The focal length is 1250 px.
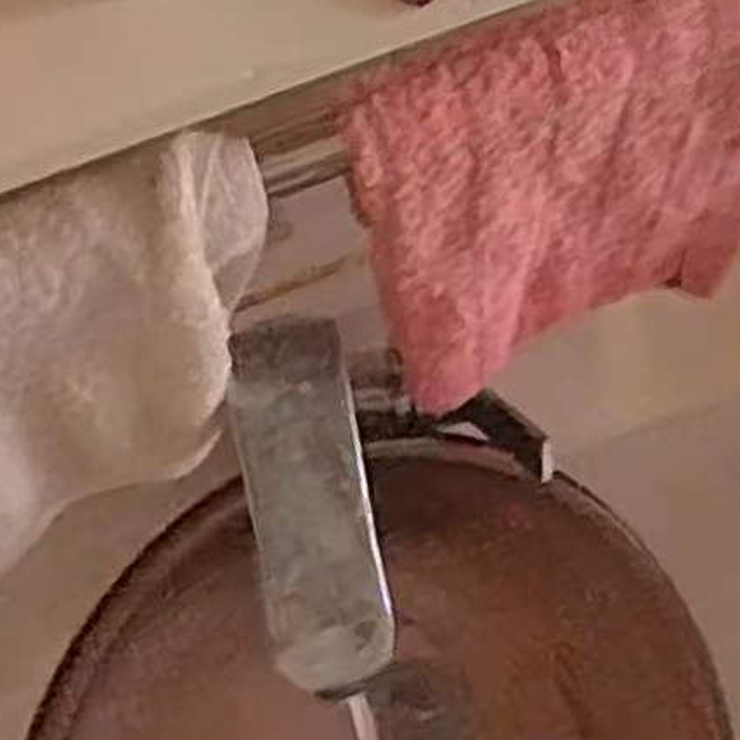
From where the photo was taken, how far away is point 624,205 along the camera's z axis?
1.496 feet

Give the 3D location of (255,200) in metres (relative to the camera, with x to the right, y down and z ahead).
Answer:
(-0.033, -0.049, 0.361)

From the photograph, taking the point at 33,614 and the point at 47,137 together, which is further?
the point at 33,614

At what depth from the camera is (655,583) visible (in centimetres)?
59.5

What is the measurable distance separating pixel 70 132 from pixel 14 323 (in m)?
0.083

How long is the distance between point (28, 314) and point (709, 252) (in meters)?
0.291

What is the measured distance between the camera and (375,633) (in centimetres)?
40.1

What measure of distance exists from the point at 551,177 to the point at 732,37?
0.074 metres

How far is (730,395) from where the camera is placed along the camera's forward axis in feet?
2.148

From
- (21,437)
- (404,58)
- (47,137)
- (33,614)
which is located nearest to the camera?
(47,137)

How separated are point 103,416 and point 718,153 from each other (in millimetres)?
235

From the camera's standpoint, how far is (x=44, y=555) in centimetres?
66.9

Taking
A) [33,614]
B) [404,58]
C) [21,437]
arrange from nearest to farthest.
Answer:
[404,58]
[21,437]
[33,614]

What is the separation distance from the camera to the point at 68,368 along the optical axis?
385 mm

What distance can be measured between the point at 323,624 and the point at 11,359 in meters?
0.126

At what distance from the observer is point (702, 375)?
2.157 feet

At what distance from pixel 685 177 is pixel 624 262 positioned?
0.198 ft

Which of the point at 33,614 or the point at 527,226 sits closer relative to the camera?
the point at 527,226

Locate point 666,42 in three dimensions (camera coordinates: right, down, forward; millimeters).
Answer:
(91, -100, 371)

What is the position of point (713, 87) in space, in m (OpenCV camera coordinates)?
(0.113, -0.093, 0.398)

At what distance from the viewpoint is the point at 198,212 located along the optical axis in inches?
13.80

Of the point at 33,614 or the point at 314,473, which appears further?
the point at 33,614

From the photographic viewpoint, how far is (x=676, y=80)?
38.6cm
